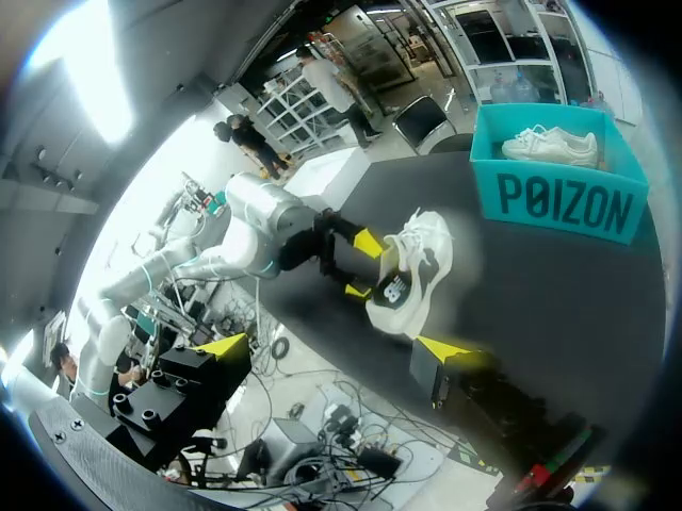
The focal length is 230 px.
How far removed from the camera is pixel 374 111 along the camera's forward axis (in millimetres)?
3325

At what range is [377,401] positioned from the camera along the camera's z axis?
943 millimetres

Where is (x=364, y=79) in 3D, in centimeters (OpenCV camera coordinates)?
(57.0, -324.5, 309.9)

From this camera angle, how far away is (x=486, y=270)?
359mm

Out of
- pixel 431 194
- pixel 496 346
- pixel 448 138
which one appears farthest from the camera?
pixel 448 138

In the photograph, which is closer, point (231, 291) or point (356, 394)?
point (356, 394)

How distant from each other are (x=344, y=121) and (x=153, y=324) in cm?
385.0

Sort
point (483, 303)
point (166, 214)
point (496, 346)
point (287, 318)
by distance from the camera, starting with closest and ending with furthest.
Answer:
1. point (496, 346)
2. point (483, 303)
3. point (287, 318)
4. point (166, 214)

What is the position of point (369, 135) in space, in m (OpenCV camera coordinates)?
(0.528, -1.813, 2.950)

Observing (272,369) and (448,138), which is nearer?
(448,138)

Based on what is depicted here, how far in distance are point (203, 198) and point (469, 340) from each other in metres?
1.979

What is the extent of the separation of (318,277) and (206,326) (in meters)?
1.793

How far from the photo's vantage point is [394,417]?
2.750ft

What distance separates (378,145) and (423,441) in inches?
124.21

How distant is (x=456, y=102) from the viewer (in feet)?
7.467

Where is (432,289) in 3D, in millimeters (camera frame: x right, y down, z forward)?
(187, 59, 395)

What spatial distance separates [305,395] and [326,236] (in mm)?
1345

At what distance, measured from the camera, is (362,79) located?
3.072 m

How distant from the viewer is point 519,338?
255 mm

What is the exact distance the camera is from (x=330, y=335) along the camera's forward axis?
0.506 meters

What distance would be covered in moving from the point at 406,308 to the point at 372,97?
4219 mm

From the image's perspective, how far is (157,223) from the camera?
1.236 meters

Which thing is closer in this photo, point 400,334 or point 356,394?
point 400,334
